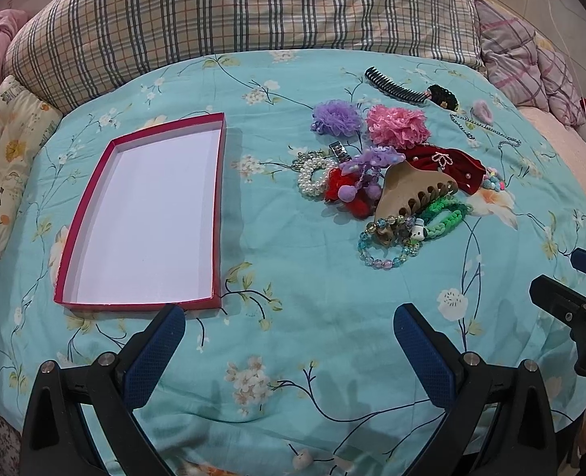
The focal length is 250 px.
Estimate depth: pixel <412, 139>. 27.3 cm
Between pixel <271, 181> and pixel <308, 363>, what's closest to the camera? pixel <308, 363>
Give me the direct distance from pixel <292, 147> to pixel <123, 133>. 32.2 cm
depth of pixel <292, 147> 34.0 cm
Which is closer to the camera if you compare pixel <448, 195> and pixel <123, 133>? pixel <448, 195>
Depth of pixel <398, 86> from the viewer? 38.0 cm
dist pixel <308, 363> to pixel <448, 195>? 22.6 cm
